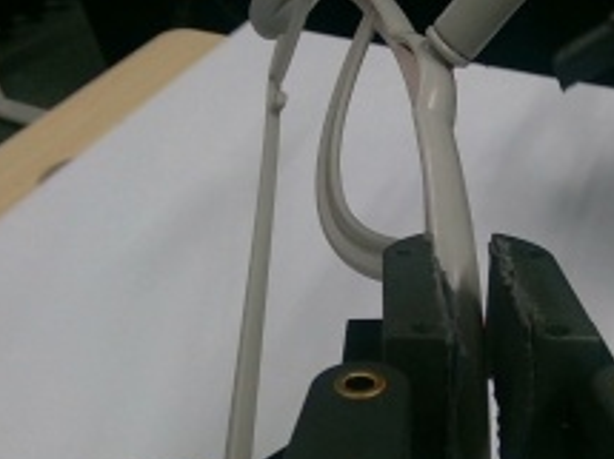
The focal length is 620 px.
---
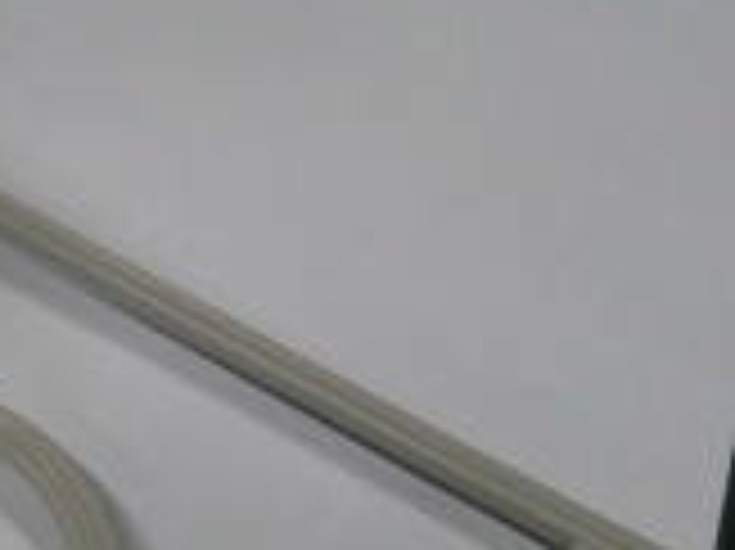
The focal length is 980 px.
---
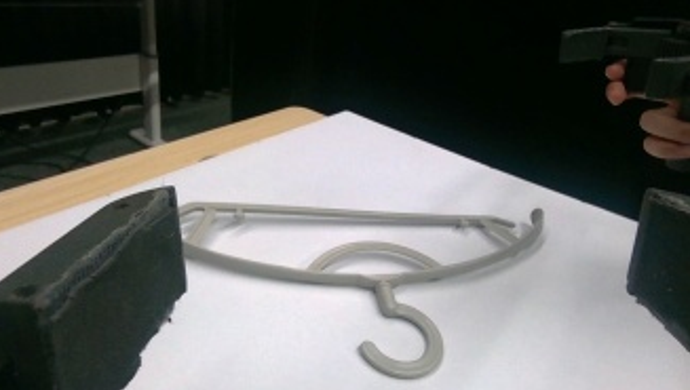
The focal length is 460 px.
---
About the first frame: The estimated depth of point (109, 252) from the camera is 42.2 cm.
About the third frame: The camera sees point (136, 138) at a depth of 202.8 cm.
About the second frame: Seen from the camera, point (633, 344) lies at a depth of 25.7 cm.
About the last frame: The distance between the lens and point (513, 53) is 96.4 cm.
